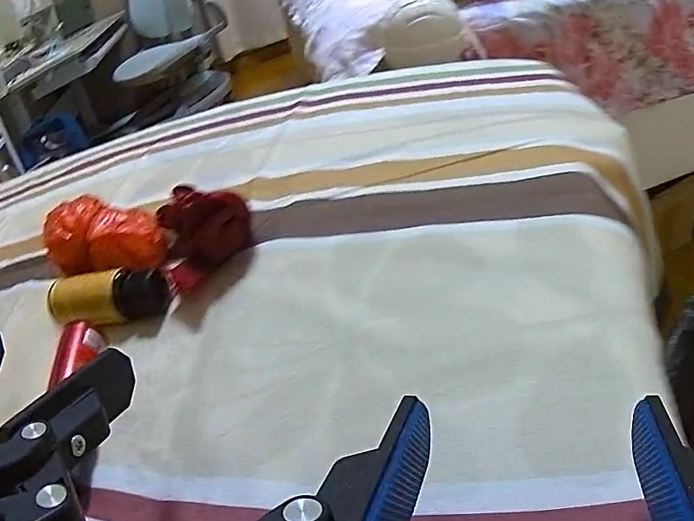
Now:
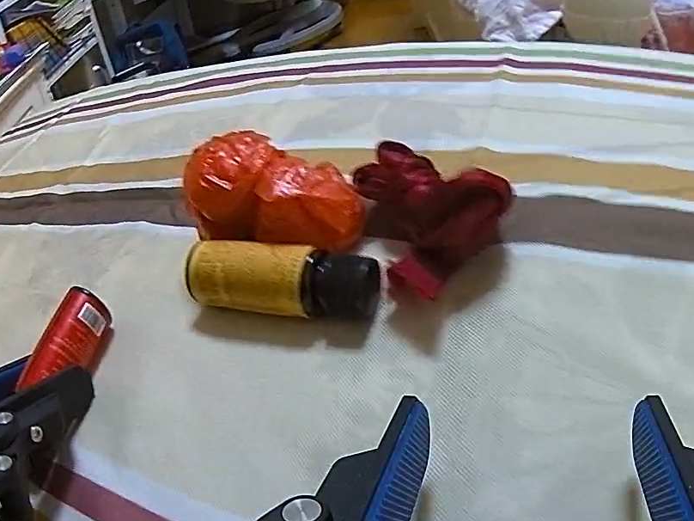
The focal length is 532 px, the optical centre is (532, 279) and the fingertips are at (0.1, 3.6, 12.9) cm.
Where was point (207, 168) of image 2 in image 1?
[55, 225]
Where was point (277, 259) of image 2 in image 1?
[99, 281]
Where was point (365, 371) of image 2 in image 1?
[156, 350]
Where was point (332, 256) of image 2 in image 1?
[134, 272]
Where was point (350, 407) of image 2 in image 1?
[145, 375]
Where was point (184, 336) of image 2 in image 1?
[53, 352]
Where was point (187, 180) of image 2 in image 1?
[46, 238]
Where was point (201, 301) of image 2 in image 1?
[62, 324]
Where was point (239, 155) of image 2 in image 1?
[76, 212]
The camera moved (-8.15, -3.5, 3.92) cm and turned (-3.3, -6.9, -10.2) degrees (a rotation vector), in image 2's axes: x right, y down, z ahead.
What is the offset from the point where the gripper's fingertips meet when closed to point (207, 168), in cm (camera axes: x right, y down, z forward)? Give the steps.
Same point in image 1: (55, 225)
Lens distortion: too large to triangulate
Estimated depth: about 16.1 cm
Right of the camera: about -11.6 cm
Down from the camera: about -4.0 cm
Offset = (right, down, depth) - fingertips = (-11.6, -4.0, 16.1) - (0.1, 3.6, 12.9) = (-11.7, -7.6, 3.2) cm
Between the fingers? no
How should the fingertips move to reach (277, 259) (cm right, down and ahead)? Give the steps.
Same point in image 1: (99, 281)
Lens distortion: too large to triangulate
Estimated depth: about 15.4 cm
Right of the camera: about -8.0 cm
Down from the camera: about -0.6 cm
Offset = (right, down, depth) - fingertips = (-8.0, -0.6, 15.4) - (0.1, 3.6, 12.9) = (-8.1, -4.2, 2.5) cm
Between the fingers? no
